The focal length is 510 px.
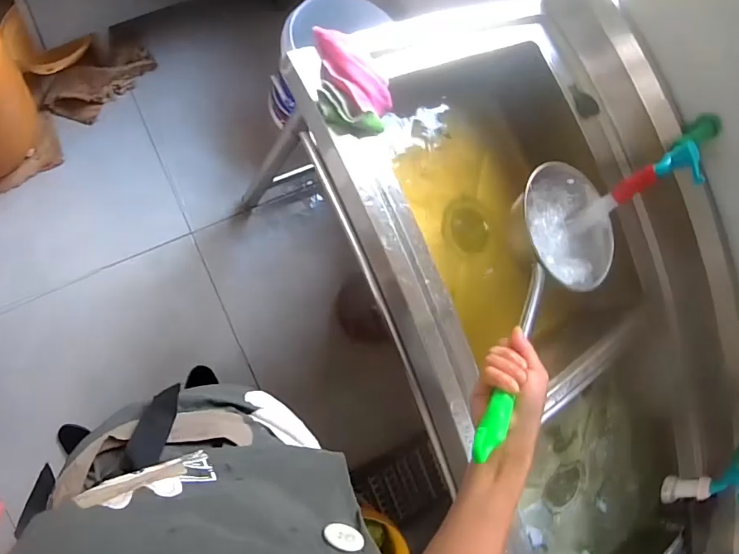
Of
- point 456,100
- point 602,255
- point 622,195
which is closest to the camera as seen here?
point 622,195

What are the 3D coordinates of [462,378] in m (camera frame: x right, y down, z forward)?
(0.127, 0.132, 0.659)

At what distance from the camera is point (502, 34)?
0.79 meters

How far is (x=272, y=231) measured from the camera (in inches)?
53.60

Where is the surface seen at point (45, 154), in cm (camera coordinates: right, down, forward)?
(-82.3, -32.6, 109.1)

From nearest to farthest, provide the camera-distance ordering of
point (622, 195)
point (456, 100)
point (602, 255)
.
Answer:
point (622, 195) < point (602, 255) < point (456, 100)

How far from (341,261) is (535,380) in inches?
38.06

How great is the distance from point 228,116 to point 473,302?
0.87 metres

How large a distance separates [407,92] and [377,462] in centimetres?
99.1

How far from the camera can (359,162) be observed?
0.64 m

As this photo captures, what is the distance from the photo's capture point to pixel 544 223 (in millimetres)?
708

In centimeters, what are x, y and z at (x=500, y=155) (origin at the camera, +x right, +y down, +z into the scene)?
(25.1, -21.8, 90.6)

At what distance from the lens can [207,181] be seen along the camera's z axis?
1250mm

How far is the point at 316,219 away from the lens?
55.48 inches

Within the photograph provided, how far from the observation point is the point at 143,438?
0.41 meters

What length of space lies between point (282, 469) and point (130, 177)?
106.6cm

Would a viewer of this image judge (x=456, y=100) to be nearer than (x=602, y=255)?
No

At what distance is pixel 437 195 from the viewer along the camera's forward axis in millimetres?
876

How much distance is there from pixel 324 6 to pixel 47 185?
84.0 cm

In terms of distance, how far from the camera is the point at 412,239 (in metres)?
0.66

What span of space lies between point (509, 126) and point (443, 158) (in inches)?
5.55
